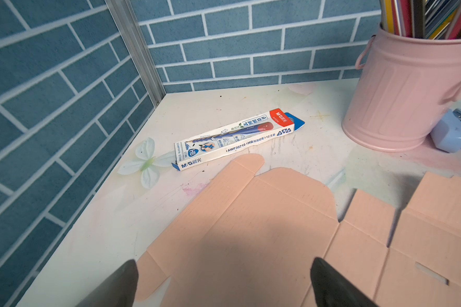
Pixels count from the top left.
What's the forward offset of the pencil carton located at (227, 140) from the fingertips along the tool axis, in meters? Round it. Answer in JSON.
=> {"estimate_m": 0.20}
